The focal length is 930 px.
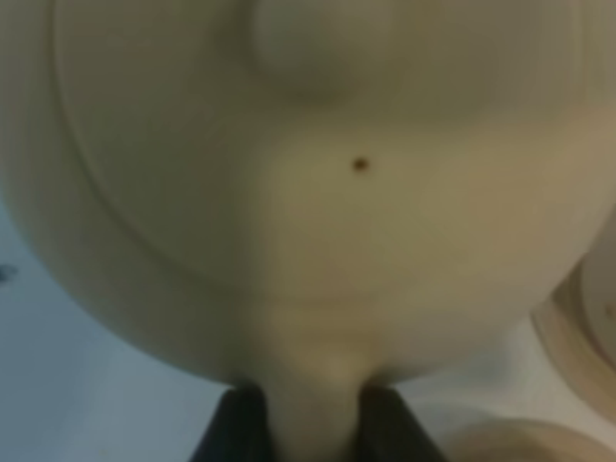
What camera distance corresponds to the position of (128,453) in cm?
22.5

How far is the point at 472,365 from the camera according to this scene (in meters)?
0.228

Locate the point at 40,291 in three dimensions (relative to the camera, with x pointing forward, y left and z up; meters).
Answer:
(0.231, 0.066, -0.015)

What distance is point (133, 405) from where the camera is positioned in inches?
8.93

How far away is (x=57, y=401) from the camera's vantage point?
0.746ft

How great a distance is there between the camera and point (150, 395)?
227mm

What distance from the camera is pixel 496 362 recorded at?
0.746ft

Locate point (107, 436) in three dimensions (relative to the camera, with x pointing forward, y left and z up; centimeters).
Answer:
(22.6, 4.8, -4.9)

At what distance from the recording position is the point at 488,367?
0.746 feet

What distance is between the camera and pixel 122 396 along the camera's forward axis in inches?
8.94

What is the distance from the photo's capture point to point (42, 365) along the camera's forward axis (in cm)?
22.8
